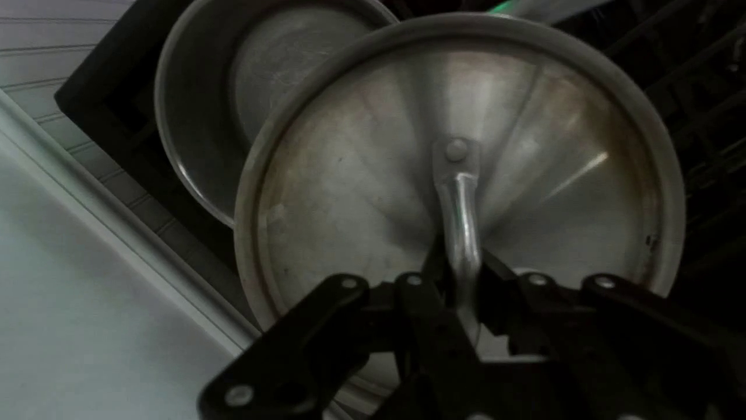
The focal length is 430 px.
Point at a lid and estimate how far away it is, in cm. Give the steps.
Pixel: (491, 80)
Edge pixels: (240, 181), (671, 144)
Size in the image = sqrt((671 - 240)^2 + (181 - 144)^2) = 433 px
Real size: about 18.0 cm
Distance from the camera = focal length * real size / size in the image = 430 * 18.0 / 433 = 17.9 cm
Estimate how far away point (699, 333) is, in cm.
10.0
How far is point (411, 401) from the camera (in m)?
0.084
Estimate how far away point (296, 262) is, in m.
0.196
